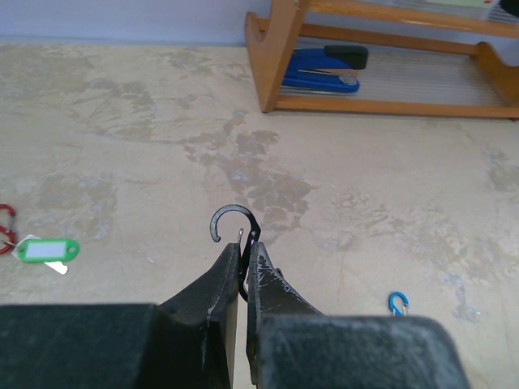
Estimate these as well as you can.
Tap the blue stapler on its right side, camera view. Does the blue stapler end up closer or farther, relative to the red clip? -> closer
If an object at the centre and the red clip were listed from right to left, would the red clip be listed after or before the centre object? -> after
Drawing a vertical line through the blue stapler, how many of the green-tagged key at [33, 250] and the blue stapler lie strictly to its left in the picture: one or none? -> one
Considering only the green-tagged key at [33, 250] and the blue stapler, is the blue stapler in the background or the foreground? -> the background
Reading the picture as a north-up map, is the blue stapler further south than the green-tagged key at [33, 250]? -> no
